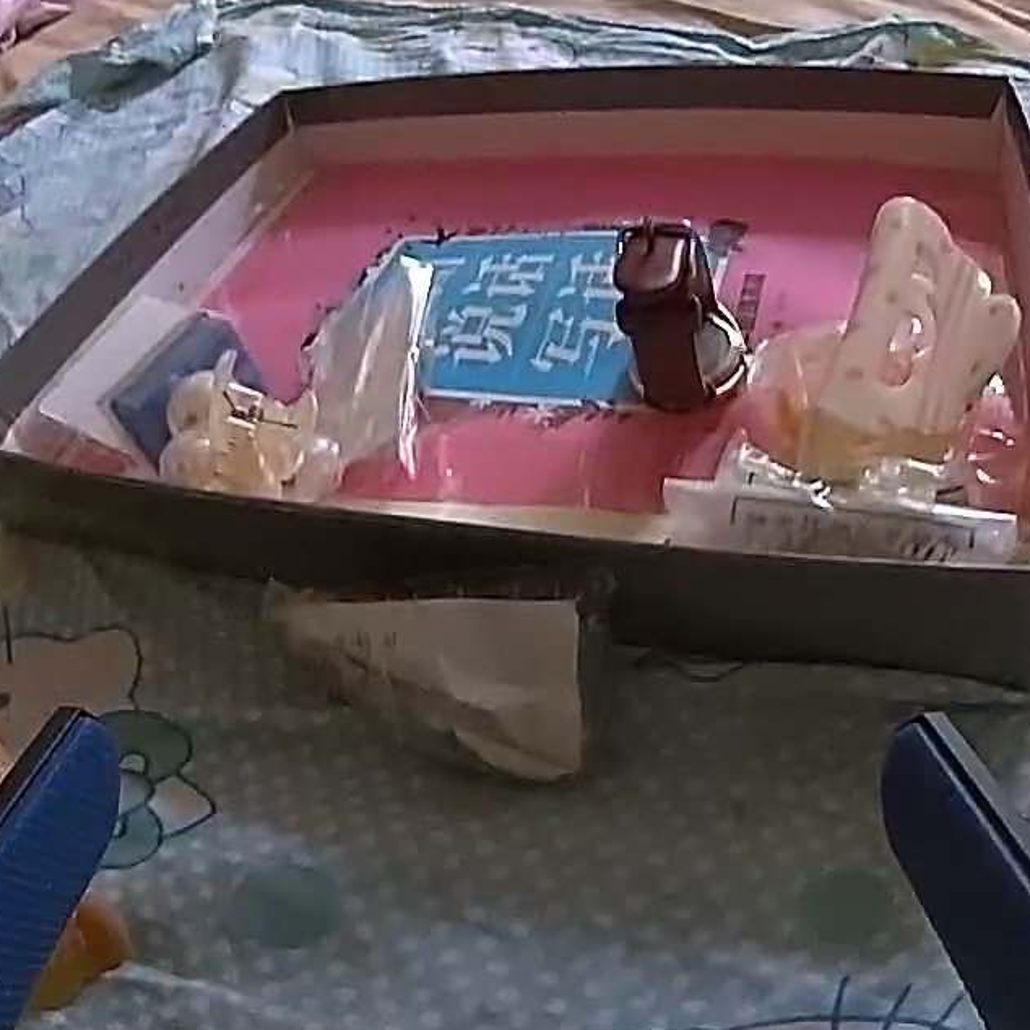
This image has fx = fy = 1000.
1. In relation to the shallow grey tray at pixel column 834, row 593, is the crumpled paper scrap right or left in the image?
Left.
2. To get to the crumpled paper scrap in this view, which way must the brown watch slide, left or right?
Left.
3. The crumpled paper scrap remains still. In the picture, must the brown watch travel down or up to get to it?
Down.
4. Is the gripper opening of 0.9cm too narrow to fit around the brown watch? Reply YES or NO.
YES.
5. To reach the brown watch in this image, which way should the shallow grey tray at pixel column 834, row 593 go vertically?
Up.
